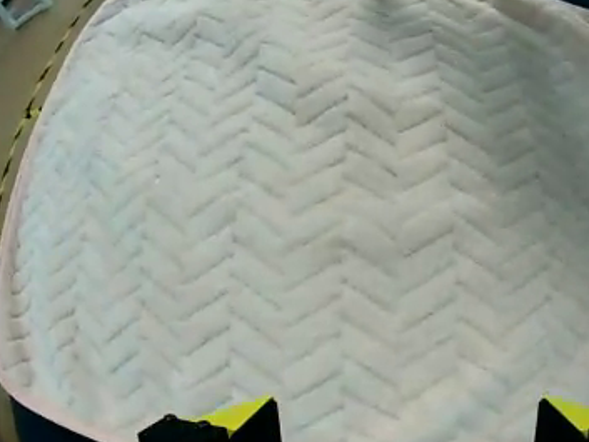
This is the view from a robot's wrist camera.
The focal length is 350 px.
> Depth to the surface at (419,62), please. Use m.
0.180 m.
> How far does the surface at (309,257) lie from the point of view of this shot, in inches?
6.3 in.
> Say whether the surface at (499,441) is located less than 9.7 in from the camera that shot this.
Yep.
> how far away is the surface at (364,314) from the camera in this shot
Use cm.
14.9 cm.
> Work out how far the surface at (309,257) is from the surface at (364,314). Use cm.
3.5 cm.
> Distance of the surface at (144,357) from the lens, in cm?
15.7 cm.
